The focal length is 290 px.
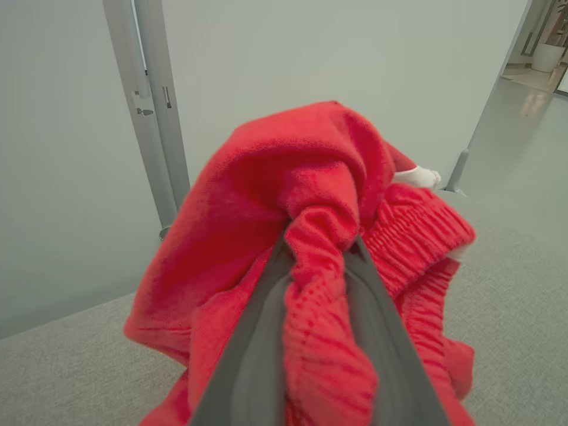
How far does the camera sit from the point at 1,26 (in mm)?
345

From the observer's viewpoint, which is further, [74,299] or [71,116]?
[74,299]

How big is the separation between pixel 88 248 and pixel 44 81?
0.292m

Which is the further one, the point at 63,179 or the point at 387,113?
the point at 387,113

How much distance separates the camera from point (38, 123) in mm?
418

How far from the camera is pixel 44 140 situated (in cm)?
43.2

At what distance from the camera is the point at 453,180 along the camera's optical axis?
1072 mm

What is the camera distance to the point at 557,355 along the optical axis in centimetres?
27.9

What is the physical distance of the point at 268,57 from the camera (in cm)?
51.9

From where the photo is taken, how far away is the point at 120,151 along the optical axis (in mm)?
490

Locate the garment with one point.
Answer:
[286, 171]

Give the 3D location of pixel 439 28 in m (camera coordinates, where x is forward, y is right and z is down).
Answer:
(0.660, 0.383, -0.454)

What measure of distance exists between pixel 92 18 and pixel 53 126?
15.8 centimetres

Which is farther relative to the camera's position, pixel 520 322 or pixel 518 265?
pixel 518 265

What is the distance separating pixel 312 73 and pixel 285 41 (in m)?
0.087

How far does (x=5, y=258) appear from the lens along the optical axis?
1.630 feet

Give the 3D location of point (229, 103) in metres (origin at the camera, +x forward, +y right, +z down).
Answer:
(0.537, -0.098, -0.200)

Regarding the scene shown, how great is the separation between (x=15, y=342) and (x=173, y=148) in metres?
0.350
